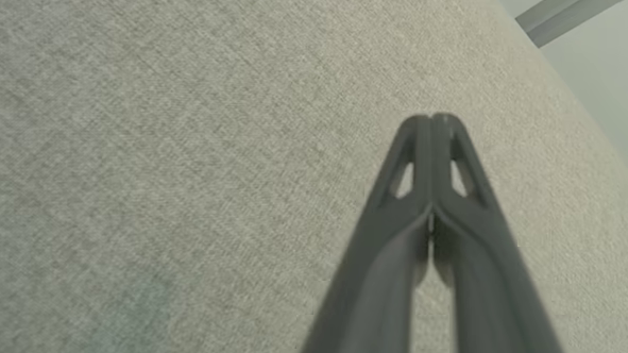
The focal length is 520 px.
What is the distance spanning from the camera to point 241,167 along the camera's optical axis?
7.13 inches

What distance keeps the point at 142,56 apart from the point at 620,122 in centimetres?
81.3

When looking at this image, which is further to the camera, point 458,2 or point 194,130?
point 458,2

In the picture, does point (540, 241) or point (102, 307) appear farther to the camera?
point (540, 241)

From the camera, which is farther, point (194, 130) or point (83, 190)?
point (194, 130)

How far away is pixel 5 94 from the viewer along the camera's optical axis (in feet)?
0.487

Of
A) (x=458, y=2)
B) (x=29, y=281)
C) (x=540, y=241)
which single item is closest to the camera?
(x=29, y=281)

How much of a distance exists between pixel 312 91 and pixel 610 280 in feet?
0.768

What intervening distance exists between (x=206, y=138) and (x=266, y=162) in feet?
0.072

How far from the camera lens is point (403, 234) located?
0.242 feet

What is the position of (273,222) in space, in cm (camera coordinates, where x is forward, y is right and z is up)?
(18.1, -1.2, -1.5)

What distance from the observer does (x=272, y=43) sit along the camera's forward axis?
20.7 centimetres

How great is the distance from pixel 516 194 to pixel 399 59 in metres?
0.101

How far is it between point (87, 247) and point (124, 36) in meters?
0.066

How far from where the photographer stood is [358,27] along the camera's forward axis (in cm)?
24.5

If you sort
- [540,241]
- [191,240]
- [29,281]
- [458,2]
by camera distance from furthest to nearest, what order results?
[458,2] → [540,241] → [191,240] → [29,281]

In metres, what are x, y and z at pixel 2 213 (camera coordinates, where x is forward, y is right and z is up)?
(0.142, -0.074, -0.008)

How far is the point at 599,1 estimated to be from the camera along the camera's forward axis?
647mm

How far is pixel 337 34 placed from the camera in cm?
23.2

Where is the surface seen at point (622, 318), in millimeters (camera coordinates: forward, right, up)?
(297, 187, -88)

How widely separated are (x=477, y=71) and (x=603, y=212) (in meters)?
0.144

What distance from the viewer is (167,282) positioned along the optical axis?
0.519 ft

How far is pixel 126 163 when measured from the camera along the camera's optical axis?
0.161 metres
